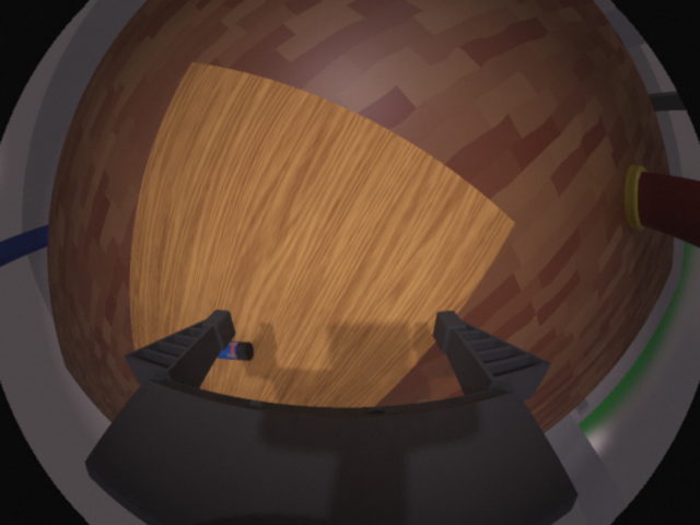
I want to know how far pixel 545,275 is from the marker at 237,351. Answer in a sentence.
From pixel 545,275 to the marker at 237,351 it is 29.7 centimeters.
Please determine how far apart pixel 584,253 and pixel 382,164 are. Answer in a sentence.
The straight-line distance between pixel 584,253 and pixel 382,164 is 24.2 centimeters.
distance from camera to pixel 366,63? Answer in a sentence.
The camera depth at pixel 366,63 is 12.2 centimeters.
